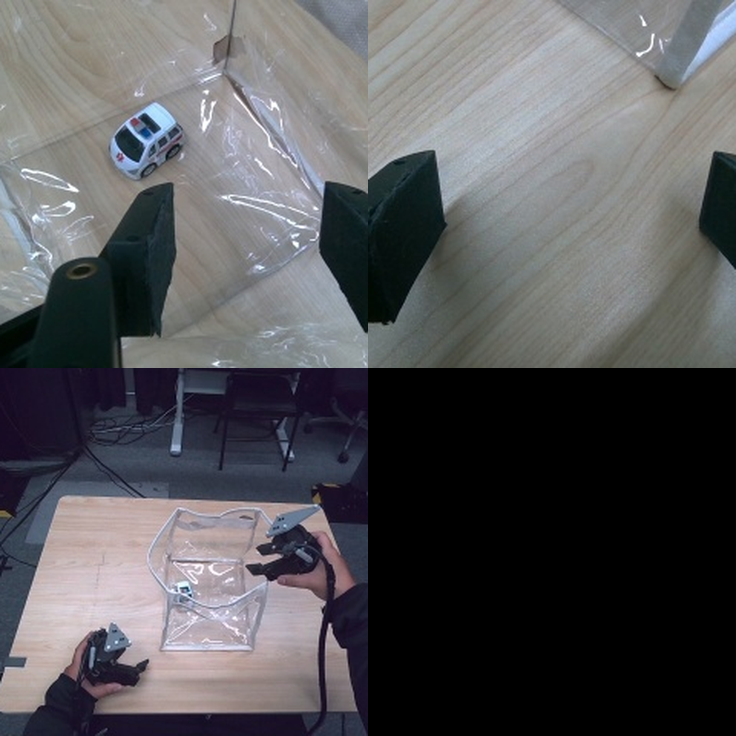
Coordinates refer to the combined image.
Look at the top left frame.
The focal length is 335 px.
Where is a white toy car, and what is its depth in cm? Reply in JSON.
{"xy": [147, 140], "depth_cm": 26.3}
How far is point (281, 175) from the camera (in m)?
0.306
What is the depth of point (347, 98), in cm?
34.7
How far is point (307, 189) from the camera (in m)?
0.305
